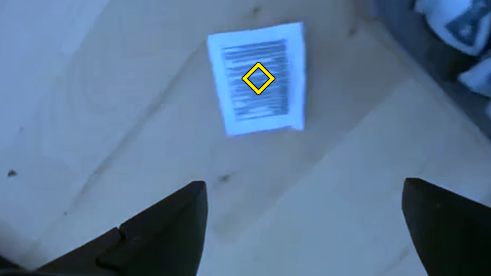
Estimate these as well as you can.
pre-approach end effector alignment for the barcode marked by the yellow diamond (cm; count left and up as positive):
(1.6, 1.6)
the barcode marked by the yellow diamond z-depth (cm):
18.9
